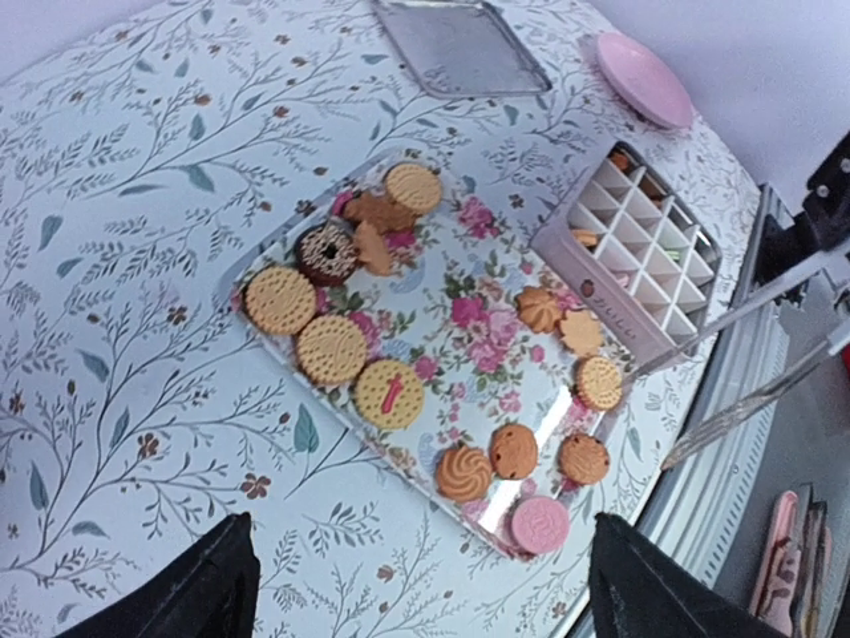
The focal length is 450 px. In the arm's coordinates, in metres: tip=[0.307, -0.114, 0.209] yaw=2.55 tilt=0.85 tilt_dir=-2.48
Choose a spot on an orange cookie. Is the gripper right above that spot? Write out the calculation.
Orange cookie: pixel (582, 459)
Where the gripper would land: (318, 495)
Error right in the picture ≈ 0.200 m
Error up in the picture ≈ 0.022 m
Picture right, in the arm's axes = (cos(yaw), sin(yaw)) = (cos(2.55), sin(2.55)) = (-0.830, 0.558)
Picture up, in the arm's axes = (-sin(yaw), cos(yaw)) = (-0.558, -0.830)
Move = error right × picture right + error up × picture up = 0.200 × (-0.830, 0.558) + 0.022 × (-0.558, -0.830) = (-0.178, 0.093) m
Goal = tip + move = (0.307, -0.114) + (-0.178, 0.093) = (0.129, -0.021) m
Distance to move = √((-0.178)² + 0.093²) = 0.201 m
Lined up (within 0.02 m)? 0.201 ≥ 0.02, so no
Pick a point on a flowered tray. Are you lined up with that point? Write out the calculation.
Flowered tray: pixel (441, 318)
Where the gripper would land: (318, 495)
Error right in the picture ≈ 0.086 m
Error up in the picture ≈ 0.131 m
Picture right, in the arm's axes = (cos(yaw), sin(yaw)) = (cos(2.55), sin(2.55)) = (-0.830, 0.558)
Picture up, in the arm's axes = (-sin(yaw), cos(yaw)) = (-0.558, -0.830)
Move = error right × picture right + error up × picture up = 0.086 × (-0.830, 0.558) + 0.131 × (-0.558, -0.830) = (-0.144, -0.061) m
Goal = tip + move = (0.307, -0.114) + (-0.144, -0.061) = (0.163, -0.175) m
Distance to move = √((-0.144)² + (-0.061)²) = 0.156 m
Lined up (within 0.02 m)? 0.156 ≥ 0.02, so no
